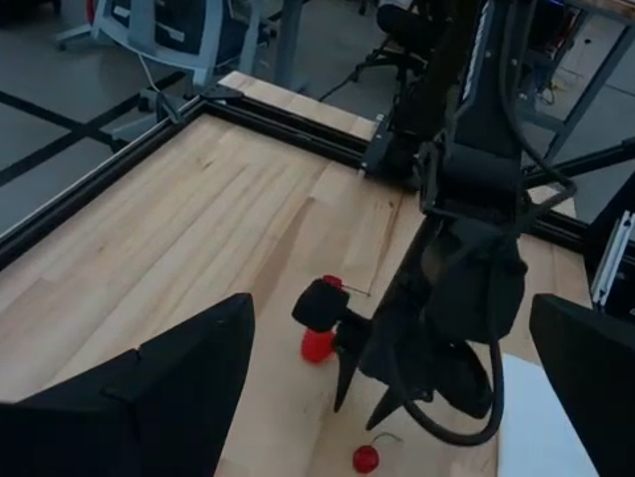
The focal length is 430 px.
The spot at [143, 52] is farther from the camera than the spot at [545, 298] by 1.614 metres.
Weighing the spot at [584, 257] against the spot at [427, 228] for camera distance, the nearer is the spot at [427, 228].
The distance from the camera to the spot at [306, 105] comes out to 0.899 metres.
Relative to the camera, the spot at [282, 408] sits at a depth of 0.439 metres.
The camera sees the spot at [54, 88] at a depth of 2.331 metres.
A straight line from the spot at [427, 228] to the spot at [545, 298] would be 0.236 metres long.
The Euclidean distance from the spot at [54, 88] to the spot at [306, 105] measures 2.018 metres.
